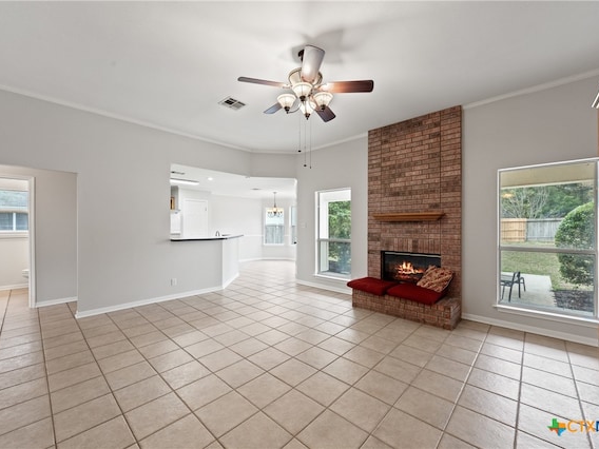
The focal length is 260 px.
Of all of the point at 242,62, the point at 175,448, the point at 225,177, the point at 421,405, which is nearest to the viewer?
the point at 175,448

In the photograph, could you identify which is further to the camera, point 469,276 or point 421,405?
point 469,276

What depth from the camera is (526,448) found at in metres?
1.63

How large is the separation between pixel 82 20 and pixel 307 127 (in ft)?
10.4

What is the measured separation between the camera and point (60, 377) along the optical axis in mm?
2375

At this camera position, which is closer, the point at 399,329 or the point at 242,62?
the point at 242,62

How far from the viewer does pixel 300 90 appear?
2610mm

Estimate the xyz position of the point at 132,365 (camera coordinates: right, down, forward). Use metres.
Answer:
(-1.67, 1.41, 2.59)

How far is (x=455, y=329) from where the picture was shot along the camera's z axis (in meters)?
3.49

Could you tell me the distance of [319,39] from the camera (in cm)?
245

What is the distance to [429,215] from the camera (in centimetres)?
401

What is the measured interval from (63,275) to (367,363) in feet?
17.7

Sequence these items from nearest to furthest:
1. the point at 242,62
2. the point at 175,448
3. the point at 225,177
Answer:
the point at 175,448, the point at 242,62, the point at 225,177

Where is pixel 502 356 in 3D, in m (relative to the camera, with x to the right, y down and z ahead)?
(2.18, 1.42, 2.76)

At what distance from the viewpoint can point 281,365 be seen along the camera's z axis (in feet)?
8.52

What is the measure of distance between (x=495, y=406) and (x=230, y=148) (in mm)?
5753

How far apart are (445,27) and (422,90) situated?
1.15 meters

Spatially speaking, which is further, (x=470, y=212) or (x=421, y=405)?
(x=470, y=212)

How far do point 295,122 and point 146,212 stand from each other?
3041 millimetres

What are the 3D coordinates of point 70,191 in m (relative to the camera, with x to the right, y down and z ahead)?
(-4.24, -0.61, 4.79)

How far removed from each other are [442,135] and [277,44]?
2910 millimetres

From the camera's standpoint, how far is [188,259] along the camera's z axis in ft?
16.7

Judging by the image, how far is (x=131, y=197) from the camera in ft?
14.3
